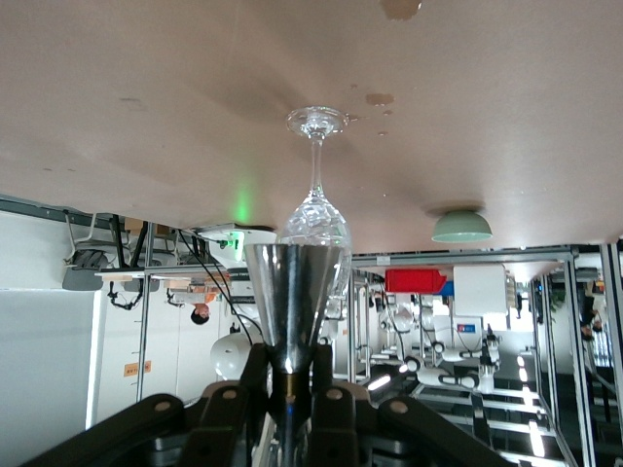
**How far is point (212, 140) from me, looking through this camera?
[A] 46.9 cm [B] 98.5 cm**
A

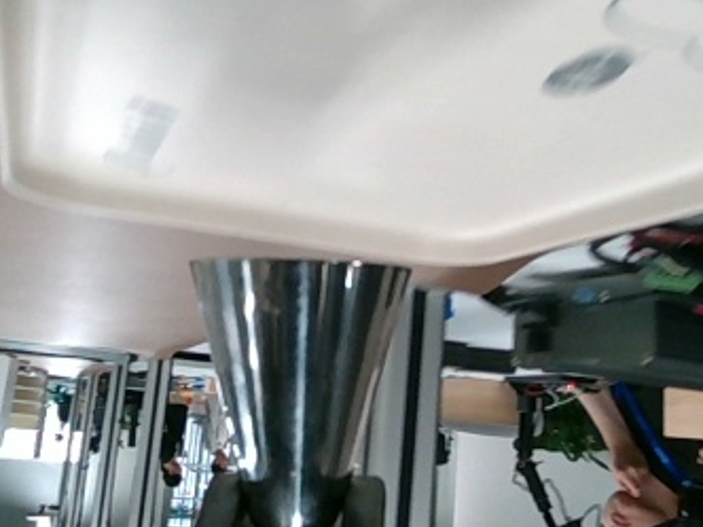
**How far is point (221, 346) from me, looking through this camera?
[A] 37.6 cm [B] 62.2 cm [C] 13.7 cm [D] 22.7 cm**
C

